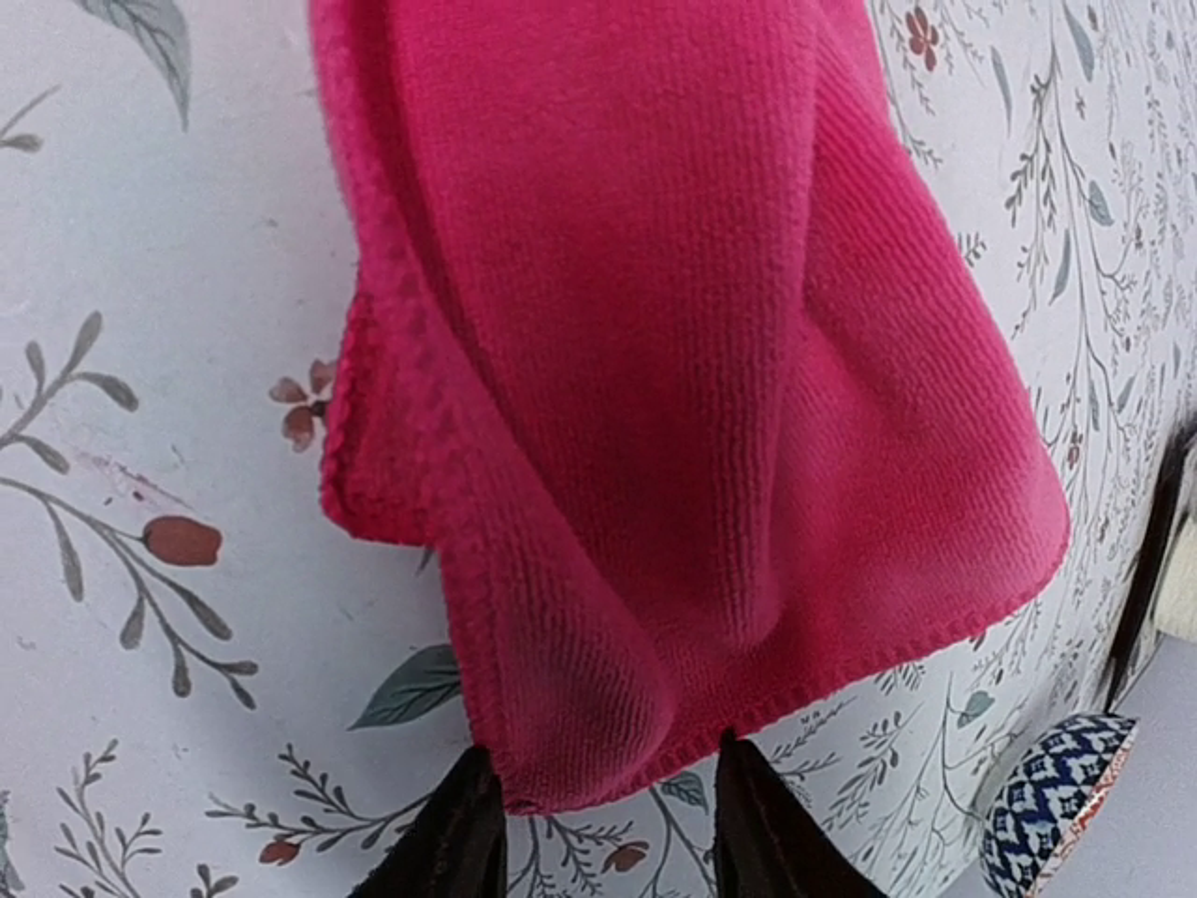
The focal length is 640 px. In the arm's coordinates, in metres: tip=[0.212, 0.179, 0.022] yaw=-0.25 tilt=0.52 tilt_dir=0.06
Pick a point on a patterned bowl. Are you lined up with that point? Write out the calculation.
Patterned bowl: pixel (1057, 786)
Going straight down, the gripper lands at: (592, 748)
Gap right in the image ≈ 0.203 m
Gap up in the image ≈ -0.125 m
Image right, in the arm's axes = (cos(yaw), sin(yaw)) = (cos(-0.25), sin(-0.25)) = (0.969, -0.247)
Image up, in the arm's axes = (-sin(yaw), cos(yaw)) = (0.247, 0.969)
Move = gap right * image right + gap up * image up = 0.203 * (0.969, -0.247) + (-0.125) * (0.247, 0.969) = (0.166, -0.171) m
New position = tip + move = (0.212, 0.179) + (0.166, -0.171) = (0.378, 0.008) m
Distance to move = sqrt(0.166^2 + (-0.171)^2) = 0.238 m
Lined up (within 0.02 m)? 0.238 >= 0.02, so no
